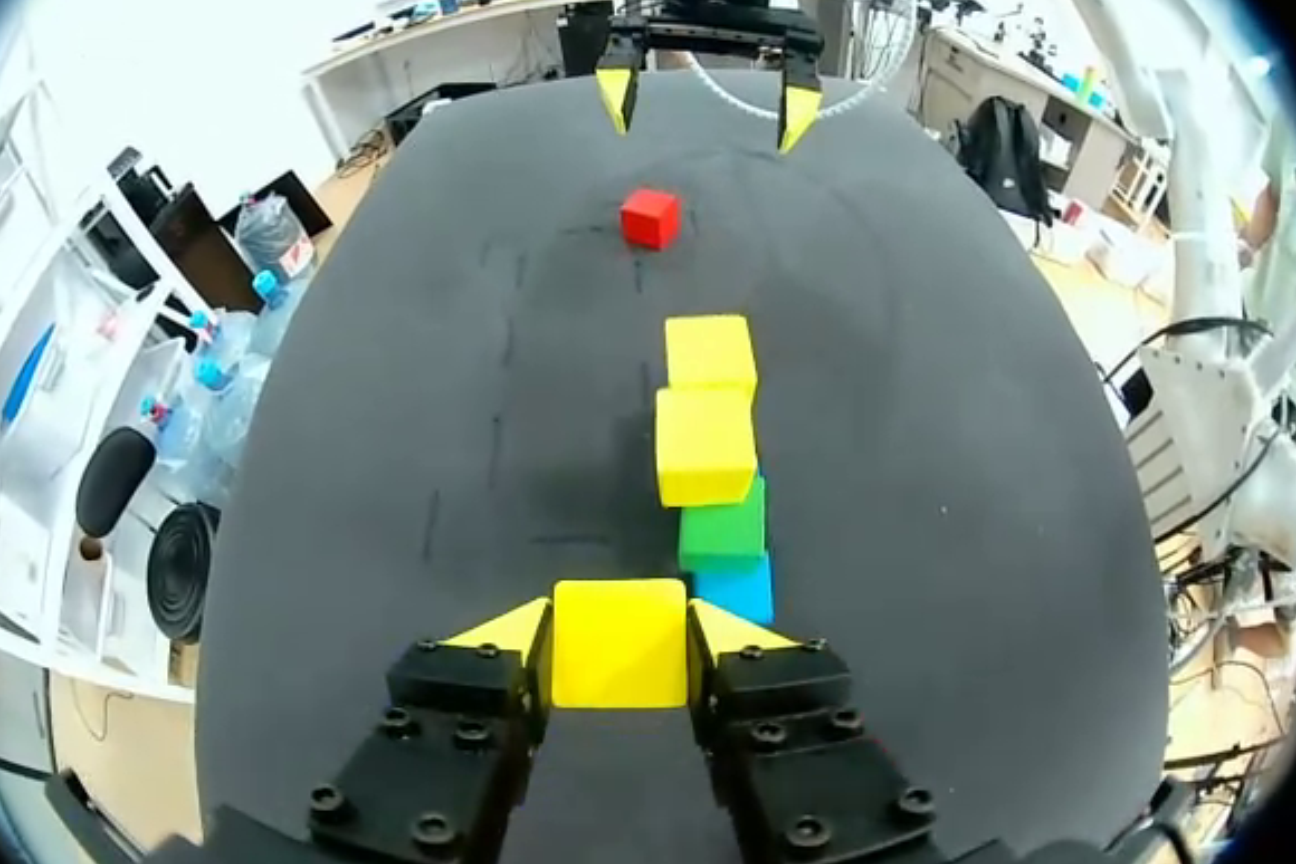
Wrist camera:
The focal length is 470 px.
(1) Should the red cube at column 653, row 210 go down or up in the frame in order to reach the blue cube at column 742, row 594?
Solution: down
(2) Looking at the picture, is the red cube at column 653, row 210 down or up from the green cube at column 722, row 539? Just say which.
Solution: up
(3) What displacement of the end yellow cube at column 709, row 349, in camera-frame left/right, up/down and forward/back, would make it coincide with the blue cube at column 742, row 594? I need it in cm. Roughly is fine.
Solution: right: 2 centimeters, down: 9 centimeters, forward: 1 centimeter
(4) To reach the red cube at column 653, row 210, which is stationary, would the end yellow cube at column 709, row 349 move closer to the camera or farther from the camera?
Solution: farther
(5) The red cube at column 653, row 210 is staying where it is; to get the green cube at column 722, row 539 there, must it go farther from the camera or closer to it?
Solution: farther
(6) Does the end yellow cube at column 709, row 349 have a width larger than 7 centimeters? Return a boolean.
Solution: false
